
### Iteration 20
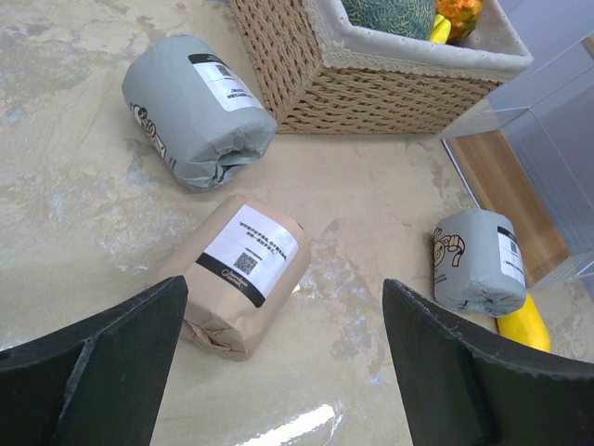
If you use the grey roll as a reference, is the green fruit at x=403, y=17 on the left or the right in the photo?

right

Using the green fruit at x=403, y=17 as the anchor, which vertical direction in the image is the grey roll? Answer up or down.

down


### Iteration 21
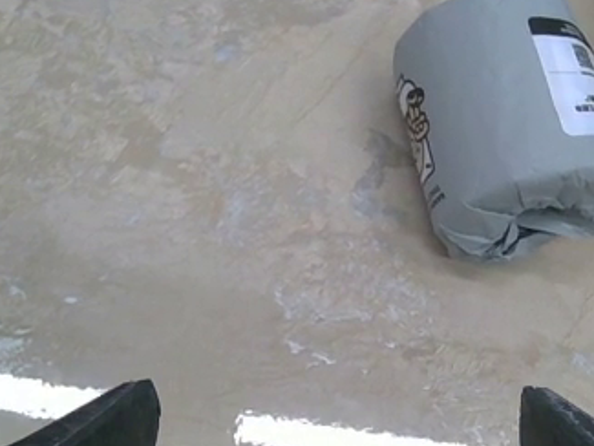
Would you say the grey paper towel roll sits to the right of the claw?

yes

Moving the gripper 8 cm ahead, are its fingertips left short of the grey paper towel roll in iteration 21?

yes

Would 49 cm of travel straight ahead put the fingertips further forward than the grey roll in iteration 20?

yes

